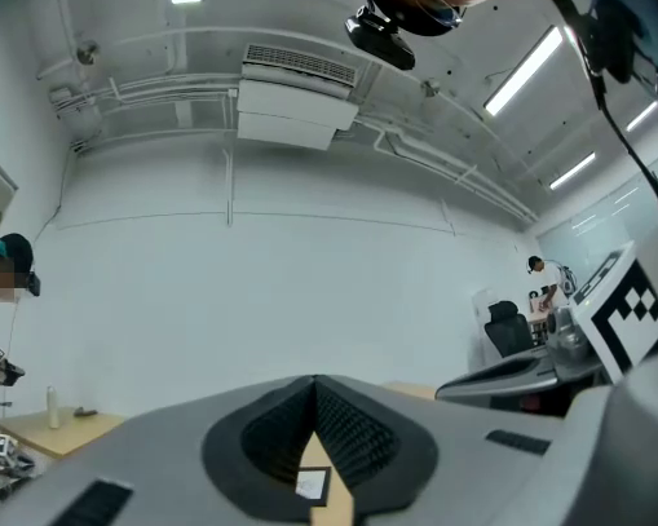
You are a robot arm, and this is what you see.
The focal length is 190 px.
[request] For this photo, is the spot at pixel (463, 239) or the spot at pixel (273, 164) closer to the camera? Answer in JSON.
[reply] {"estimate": "spot at pixel (273, 164)"}
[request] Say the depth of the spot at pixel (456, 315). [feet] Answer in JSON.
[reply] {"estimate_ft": 5.3}
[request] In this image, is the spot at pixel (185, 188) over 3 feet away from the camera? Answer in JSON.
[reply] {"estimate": true}
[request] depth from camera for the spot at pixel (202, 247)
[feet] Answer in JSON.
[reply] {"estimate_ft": 3.6}
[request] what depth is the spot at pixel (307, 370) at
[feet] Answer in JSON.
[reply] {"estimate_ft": 3.3}
